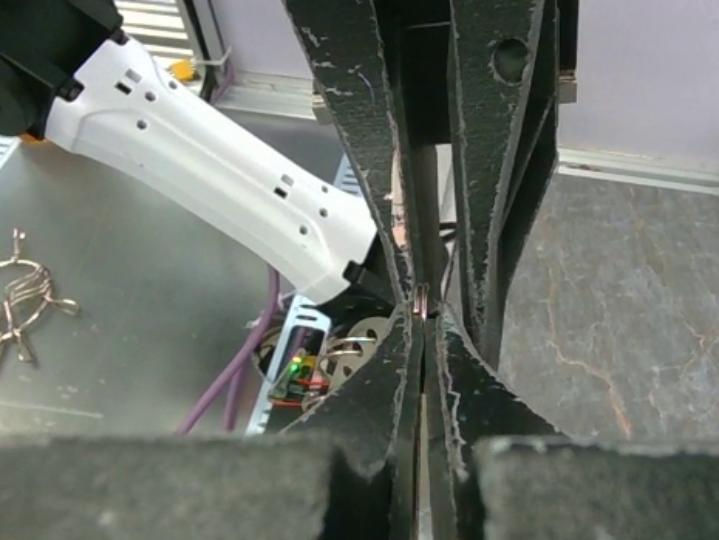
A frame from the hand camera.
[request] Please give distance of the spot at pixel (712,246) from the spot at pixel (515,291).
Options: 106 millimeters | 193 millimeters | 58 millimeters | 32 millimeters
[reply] 193 millimeters
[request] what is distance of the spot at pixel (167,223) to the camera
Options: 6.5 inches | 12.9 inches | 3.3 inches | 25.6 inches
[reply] 25.6 inches
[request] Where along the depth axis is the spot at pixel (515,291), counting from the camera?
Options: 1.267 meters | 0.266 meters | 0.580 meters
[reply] 0.580 meters
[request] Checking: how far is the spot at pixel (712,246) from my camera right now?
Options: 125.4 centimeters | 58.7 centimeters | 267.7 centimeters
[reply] 58.7 centimeters
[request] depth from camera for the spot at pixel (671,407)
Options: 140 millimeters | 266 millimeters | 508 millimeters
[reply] 508 millimeters
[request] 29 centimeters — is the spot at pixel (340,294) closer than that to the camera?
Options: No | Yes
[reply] No
